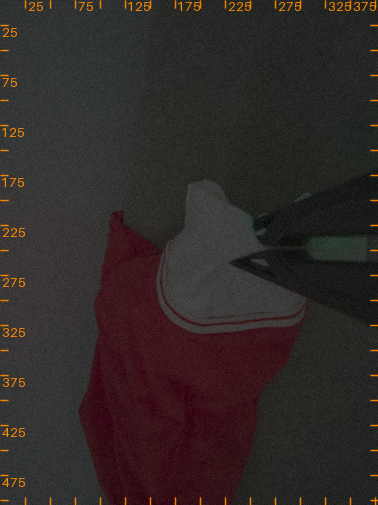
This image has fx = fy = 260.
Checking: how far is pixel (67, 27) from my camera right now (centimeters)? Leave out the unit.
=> 30.7
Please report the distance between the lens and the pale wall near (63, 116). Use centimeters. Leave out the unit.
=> 33.1
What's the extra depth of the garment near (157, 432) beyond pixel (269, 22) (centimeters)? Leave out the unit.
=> 7.2
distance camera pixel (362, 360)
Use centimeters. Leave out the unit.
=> 19.5
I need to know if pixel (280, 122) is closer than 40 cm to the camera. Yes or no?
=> yes
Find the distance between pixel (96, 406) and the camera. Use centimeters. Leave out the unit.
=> 33.1
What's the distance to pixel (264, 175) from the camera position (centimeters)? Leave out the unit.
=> 21.1
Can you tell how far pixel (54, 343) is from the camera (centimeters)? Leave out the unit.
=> 40.2
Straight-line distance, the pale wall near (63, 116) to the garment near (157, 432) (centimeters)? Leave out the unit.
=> 39.0
